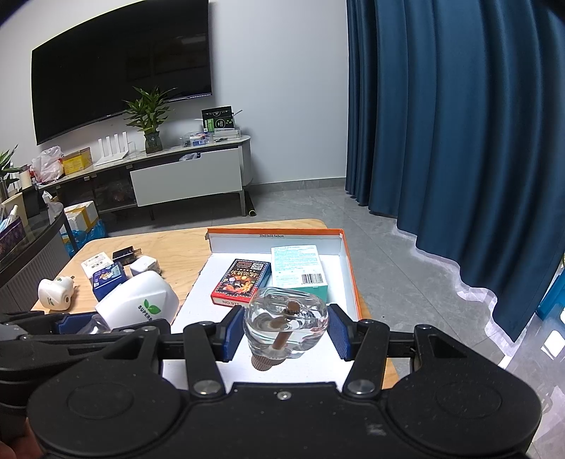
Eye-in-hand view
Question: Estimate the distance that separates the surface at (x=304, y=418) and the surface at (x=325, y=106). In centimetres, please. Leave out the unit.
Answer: 181.9

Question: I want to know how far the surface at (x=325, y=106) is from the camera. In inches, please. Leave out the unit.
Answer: 61.2

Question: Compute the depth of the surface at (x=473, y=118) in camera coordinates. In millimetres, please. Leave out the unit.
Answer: 690

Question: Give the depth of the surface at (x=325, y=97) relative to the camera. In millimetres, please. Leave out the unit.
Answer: 1518

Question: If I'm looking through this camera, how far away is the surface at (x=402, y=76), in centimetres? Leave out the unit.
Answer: 102.1

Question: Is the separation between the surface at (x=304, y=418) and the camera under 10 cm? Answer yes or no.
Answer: yes

